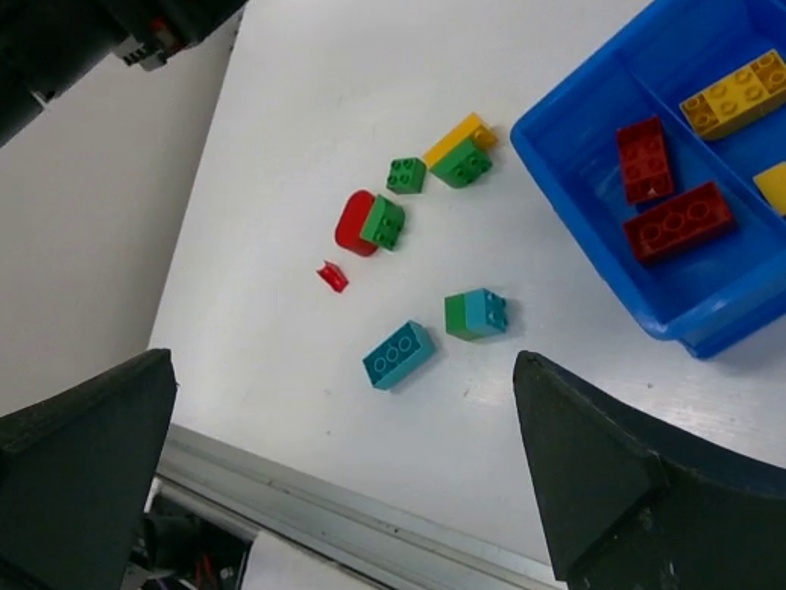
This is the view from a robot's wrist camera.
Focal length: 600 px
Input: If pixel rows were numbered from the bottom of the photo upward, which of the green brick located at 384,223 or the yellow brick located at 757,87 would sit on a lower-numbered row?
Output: the green brick
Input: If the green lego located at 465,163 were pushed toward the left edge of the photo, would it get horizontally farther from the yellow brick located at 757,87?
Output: yes
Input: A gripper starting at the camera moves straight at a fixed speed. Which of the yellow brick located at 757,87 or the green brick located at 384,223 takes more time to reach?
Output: the green brick
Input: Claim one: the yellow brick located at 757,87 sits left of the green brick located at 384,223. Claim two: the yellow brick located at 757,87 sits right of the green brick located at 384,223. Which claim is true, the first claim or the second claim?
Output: the second claim
